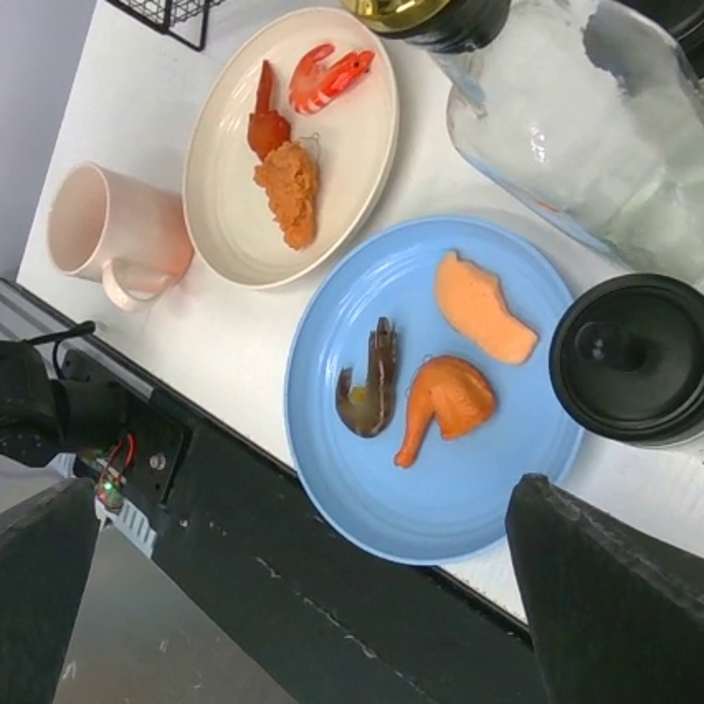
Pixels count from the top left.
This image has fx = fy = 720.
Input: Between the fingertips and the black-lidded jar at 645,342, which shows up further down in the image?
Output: The fingertips.
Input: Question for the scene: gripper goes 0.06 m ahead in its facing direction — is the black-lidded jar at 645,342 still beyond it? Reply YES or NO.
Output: YES.
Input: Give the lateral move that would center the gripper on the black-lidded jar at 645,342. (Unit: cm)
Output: Right: 12.0 cm.
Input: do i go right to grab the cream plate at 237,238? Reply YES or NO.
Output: NO.
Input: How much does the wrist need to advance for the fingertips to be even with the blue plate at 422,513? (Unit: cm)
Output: 13.7 cm.
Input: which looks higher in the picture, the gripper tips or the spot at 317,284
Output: The spot at 317,284.
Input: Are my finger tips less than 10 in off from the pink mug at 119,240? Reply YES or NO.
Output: NO.
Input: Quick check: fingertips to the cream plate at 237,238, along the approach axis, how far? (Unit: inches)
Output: 14.3 in.
